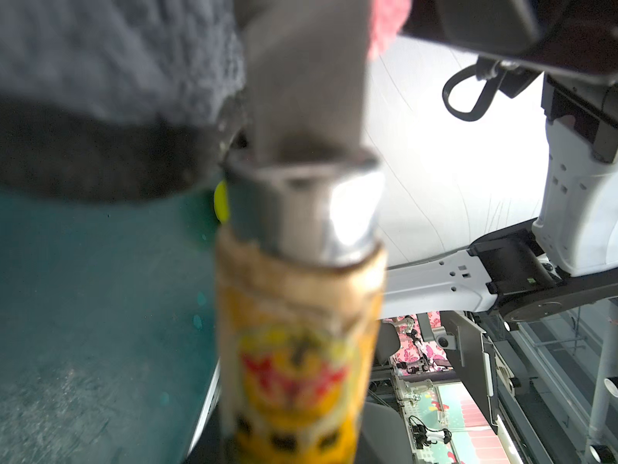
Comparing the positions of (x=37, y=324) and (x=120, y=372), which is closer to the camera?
(x=37, y=324)

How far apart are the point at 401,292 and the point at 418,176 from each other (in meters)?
0.33

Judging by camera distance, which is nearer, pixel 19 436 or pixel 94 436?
pixel 19 436

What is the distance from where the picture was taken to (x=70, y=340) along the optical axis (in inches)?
6.96

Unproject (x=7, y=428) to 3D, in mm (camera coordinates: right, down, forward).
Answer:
(-178, 108, 136)

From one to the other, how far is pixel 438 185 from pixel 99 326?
63.0 centimetres

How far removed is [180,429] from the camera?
0.25 meters

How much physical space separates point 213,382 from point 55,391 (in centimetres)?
17.1

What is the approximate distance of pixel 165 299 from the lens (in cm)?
27.1

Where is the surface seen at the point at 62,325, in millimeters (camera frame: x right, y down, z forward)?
(-183, 65, 174)

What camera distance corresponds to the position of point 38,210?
0.17 metres

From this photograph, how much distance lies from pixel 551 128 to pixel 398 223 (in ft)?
1.42

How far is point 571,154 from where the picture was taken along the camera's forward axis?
0.718 ft

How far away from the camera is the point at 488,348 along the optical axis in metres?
0.61

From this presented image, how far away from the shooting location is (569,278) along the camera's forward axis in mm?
293

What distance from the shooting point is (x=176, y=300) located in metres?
0.29

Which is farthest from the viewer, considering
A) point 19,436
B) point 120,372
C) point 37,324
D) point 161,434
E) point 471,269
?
point 471,269
